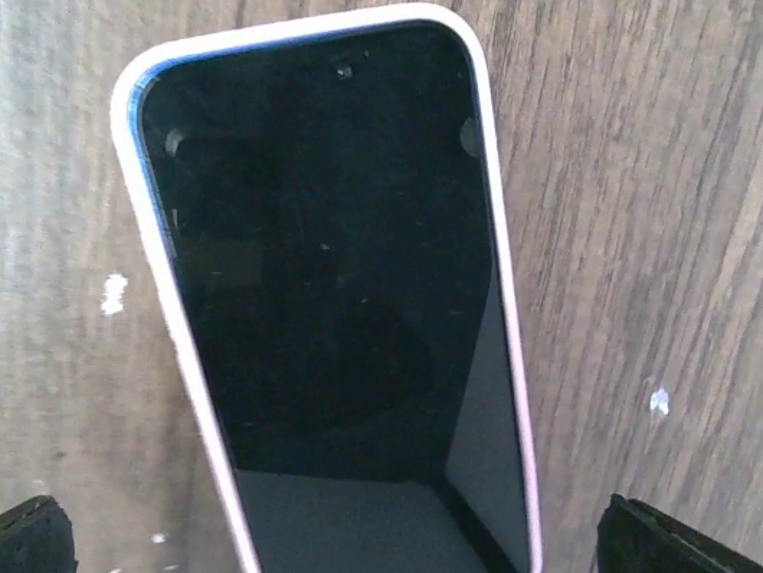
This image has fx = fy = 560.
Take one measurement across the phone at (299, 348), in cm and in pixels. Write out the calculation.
Actual size ~ 7.9 cm
Endpoints: (181, 369), (516, 312)
Size in pixels = sqrt((516 - 181)**2 + (369 - 312)**2) = 340 px
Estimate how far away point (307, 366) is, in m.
0.12
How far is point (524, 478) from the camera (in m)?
0.15
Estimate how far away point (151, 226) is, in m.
0.11
